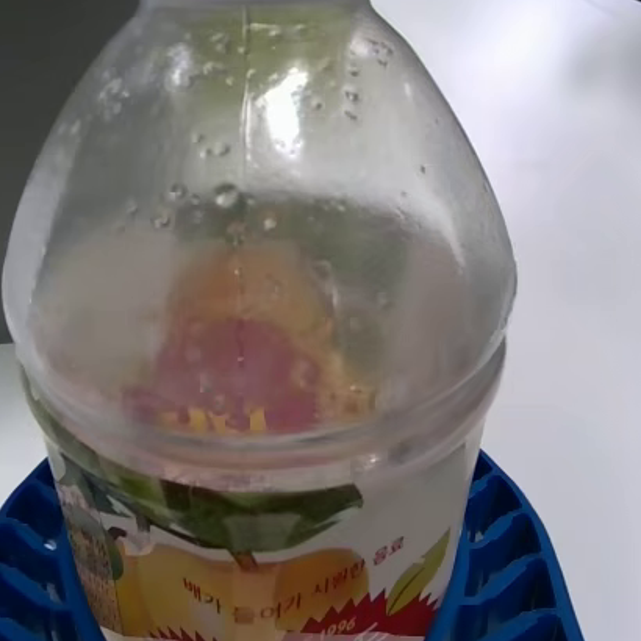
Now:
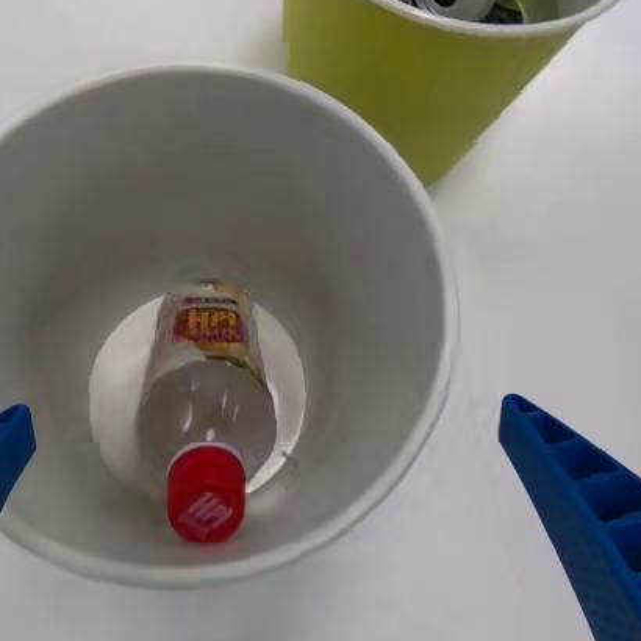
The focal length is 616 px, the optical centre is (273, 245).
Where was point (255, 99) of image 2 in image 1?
out of view
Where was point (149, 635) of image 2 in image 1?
out of view
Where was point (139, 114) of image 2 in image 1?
out of view
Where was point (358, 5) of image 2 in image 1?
out of view
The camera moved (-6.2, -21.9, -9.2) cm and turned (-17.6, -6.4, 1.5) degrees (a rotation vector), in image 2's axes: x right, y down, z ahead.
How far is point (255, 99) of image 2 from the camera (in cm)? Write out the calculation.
Same point in image 1: out of view, so can't triangulate
Depth ≈ 28.4 cm
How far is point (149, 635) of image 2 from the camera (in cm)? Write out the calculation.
Same point in image 1: out of view, so can't triangulate
Depth ≈ 37.5 cm
